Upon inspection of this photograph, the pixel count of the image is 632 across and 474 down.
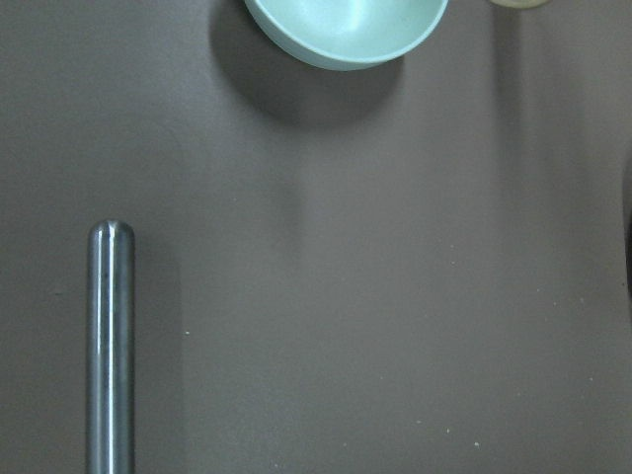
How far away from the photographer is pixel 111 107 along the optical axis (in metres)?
0.268

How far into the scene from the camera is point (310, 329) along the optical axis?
11.68 inches

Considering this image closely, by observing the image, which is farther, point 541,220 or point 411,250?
point 541,220

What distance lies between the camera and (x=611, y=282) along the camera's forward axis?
1.219 feet

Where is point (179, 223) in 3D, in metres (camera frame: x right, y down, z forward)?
(-0.083, -0.007, 0.276)

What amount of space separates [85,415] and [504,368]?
0.915 ft

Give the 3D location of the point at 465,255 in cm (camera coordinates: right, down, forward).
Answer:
(10.8, 1.4, 33.3)

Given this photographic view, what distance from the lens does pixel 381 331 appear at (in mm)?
311

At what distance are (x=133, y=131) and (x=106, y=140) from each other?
1.6 cm

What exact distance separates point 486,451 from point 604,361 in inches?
4.99

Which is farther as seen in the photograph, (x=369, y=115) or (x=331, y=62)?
(x=369, y=115)

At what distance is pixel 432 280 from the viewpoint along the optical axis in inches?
12.75

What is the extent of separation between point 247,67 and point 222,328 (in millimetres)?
166

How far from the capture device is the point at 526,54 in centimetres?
35.7

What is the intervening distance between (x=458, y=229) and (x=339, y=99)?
0.126m

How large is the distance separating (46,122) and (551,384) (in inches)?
15.29

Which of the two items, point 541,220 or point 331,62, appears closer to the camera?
point 331,62

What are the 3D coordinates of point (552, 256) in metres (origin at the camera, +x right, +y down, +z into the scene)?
(0.183, 0.016, 0.355)

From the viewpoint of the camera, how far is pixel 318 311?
299 mm

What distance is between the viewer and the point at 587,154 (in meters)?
0.370

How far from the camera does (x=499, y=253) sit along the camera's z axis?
1.119ft

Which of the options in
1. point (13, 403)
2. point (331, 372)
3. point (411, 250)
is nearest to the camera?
point (13, 403)

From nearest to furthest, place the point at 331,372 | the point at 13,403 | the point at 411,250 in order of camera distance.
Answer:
the point at 13,403, the point at 331,372, the point at 411,250
